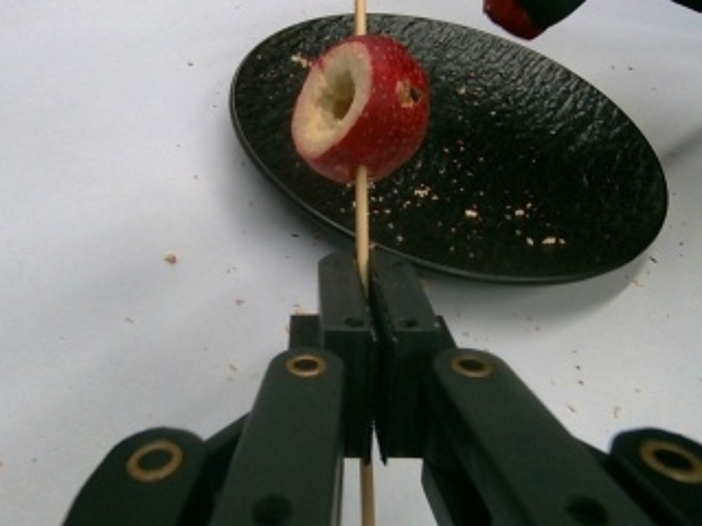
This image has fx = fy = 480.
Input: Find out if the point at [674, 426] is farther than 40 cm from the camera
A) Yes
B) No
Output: B)
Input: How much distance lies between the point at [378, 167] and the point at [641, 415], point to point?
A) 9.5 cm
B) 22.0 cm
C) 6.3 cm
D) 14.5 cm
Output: D)
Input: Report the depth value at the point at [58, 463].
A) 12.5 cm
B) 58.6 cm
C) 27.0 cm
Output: A)
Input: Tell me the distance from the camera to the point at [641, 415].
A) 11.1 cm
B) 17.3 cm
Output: B)
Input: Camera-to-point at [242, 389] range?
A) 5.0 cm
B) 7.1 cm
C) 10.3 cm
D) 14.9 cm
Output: D)
